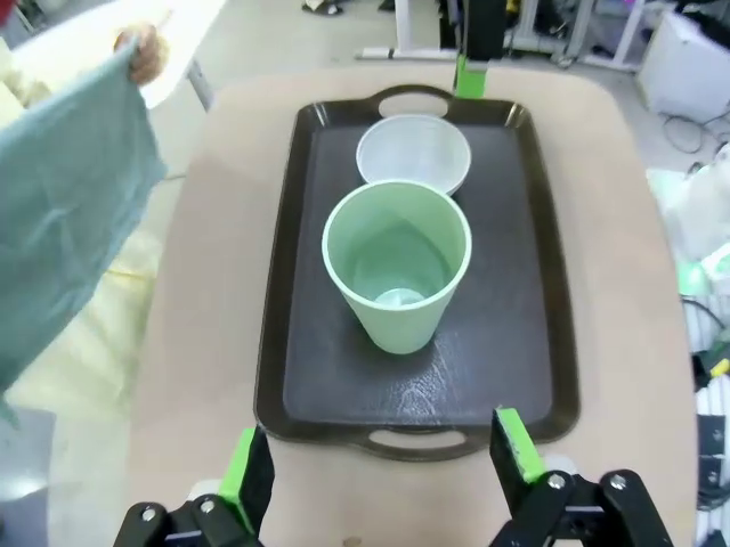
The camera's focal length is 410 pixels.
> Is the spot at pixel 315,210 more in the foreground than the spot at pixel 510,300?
no
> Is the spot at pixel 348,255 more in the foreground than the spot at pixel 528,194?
yes
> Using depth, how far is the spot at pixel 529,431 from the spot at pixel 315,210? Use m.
0.311 meters
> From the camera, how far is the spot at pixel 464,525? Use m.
0.309 meters
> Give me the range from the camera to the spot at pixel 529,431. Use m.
0.326 meters
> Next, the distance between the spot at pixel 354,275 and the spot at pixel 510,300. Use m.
0.164 meters
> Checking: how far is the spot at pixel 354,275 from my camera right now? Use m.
0.323 meters
